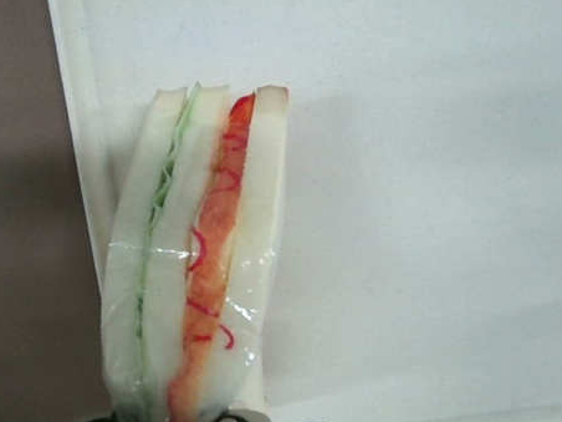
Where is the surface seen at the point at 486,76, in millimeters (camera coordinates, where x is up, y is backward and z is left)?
(59, -219, -90)

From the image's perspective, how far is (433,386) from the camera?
0.247m

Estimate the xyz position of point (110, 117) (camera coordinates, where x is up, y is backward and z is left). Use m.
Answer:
(0.040, -0.201, 0.073)

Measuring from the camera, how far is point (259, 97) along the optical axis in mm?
178

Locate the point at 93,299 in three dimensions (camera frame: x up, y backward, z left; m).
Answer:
(-0.041, -0.216, 0.087)

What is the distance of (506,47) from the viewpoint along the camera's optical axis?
8.59 inches

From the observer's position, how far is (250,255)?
0.465 feet

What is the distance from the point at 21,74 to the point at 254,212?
0.124 m

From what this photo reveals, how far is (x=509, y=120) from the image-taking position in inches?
8.85

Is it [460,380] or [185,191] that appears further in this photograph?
[460,380]

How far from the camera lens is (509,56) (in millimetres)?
219

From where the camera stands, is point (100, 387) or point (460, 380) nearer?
point (100, 387)

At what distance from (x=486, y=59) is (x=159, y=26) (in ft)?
0.463

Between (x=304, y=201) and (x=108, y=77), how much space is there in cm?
9.9

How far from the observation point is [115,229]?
0.474 ft

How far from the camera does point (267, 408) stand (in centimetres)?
23.6

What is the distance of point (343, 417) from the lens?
24.3 centimetres

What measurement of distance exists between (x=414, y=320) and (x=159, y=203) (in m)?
0.146

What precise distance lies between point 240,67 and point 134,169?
7.3cm

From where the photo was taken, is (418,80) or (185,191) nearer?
(185,191)

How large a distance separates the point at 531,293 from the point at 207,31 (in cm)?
19.6

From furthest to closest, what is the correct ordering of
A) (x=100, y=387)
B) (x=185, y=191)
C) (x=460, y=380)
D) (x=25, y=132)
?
(x=460, y=380) → (x=100, y=387) → (x=25, y=132) → (x=185, y=191)

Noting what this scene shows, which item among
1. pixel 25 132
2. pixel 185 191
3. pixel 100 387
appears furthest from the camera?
pixel 100 387
